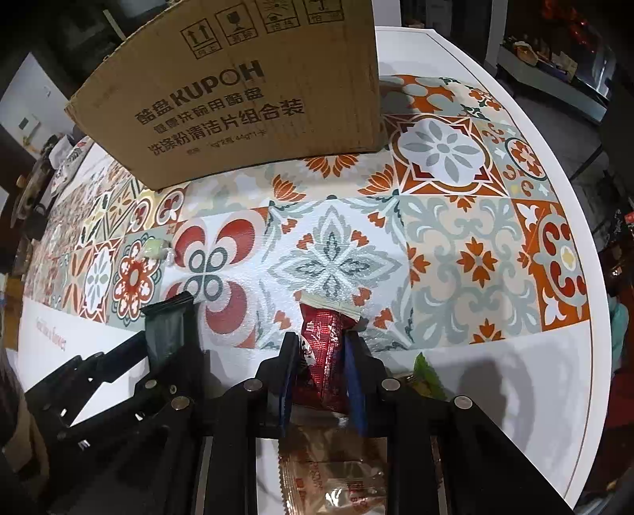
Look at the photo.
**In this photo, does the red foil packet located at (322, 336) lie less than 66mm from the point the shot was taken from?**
no

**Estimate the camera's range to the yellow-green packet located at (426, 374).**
I'd say 106mm.

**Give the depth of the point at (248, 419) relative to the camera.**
Depth: 60mm.

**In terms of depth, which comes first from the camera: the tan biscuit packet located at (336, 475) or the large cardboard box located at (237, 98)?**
The tan biscuit packet is nearer the lens.

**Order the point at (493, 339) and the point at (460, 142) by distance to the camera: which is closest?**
Looks like the point at (493, 339).

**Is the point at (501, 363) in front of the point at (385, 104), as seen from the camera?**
yes

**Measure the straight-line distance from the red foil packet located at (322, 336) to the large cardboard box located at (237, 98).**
My estimate is 147mm.

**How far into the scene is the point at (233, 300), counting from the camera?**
Depth: 150mm.

